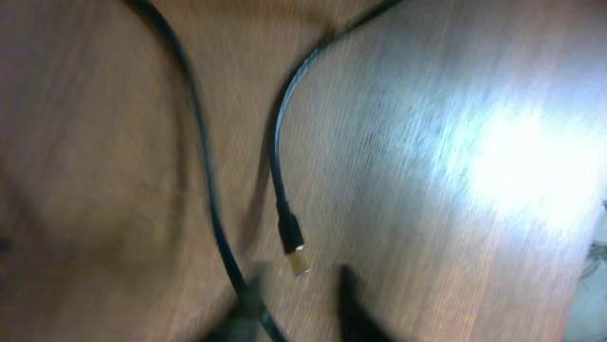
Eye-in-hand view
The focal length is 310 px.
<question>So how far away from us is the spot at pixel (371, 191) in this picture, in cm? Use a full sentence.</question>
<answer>Along the camera's viewing axis, the spot at pixel (371, 191) is 20.0 cm out.</answer>
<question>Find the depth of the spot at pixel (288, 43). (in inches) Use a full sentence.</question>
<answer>Measured from the camera, the spot at pixel (288, 43) is 7.1 in away.</answer>
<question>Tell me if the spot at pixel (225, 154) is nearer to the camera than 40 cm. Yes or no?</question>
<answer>Yes.</answer>
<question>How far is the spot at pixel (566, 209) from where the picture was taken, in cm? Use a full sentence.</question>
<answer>The spot at pixel (566, 209) lies at roughly 24.5 cm from the camera.</answer>
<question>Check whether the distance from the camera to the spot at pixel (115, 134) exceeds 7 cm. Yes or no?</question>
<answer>Yes.</answer>
